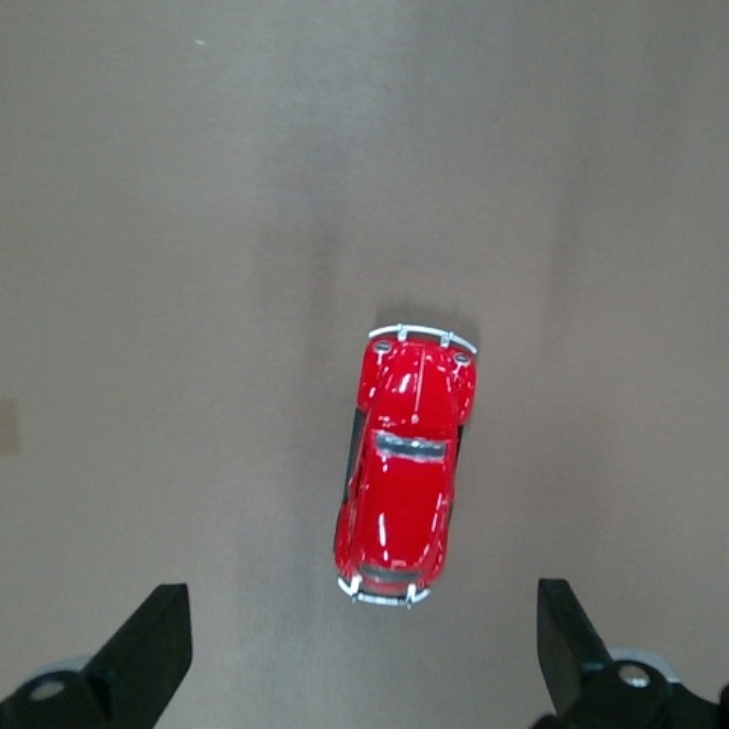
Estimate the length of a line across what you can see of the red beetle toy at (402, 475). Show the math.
Physical size ≈ 11.7 cm
Edge pixels: (382, 604), (426, 326)
Apparent size = √((426 - 382)² + (604 - 326)²) = 281 px
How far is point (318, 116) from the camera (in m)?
0.226
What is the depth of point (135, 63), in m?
0.220
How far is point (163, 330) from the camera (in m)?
0.235
